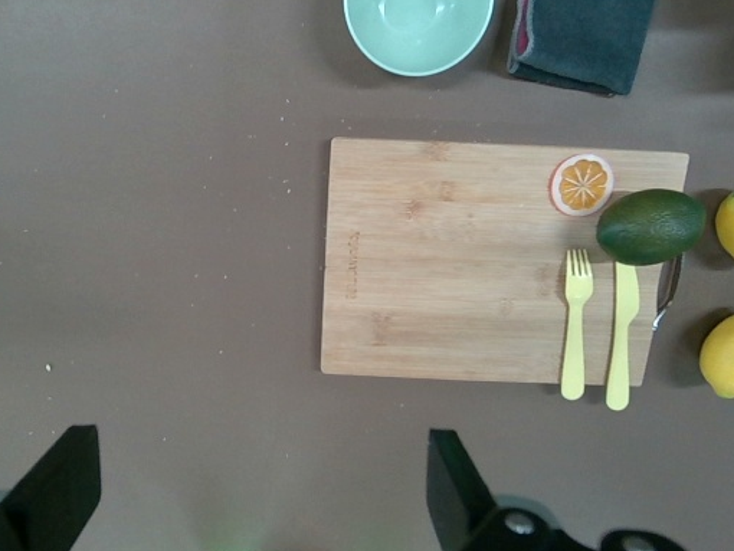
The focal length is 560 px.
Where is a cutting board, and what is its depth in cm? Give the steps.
Location: (448, 243)
Opposite edges: (498, 380), (509, 146)
Span in the image = sqrt((509 - 498)^2 + (380 - 146)^2) = 234 px
Real span ≈ 23.6 cm
Depth = focal length * real span / span in the image = 560 * 23.6 / 234 = 56.5 cm
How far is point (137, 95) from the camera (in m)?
0.520
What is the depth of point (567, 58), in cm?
46.9
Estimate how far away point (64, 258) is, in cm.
56.3
